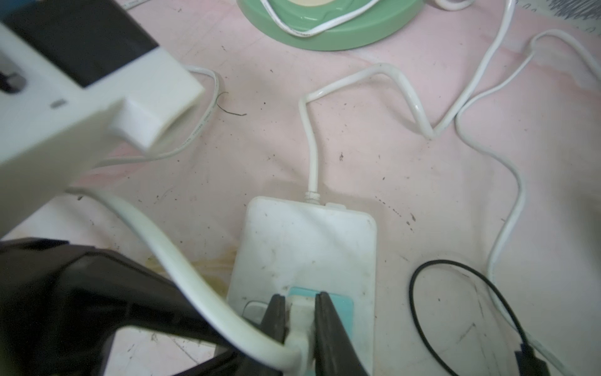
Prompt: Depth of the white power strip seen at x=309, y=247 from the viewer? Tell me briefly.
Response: 118 mm, roughly.

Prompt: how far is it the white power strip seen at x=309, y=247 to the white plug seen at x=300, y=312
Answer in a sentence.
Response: The distance is about 39 mm.

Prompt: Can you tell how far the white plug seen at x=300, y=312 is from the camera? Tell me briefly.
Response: Maybe 83 mm.

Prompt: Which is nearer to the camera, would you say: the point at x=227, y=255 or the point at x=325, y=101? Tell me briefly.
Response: The point at x=227, y=255.

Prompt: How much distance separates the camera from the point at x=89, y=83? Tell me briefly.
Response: 65 mm.

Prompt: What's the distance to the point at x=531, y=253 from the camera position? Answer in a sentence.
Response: Its depth is about 145 mm.

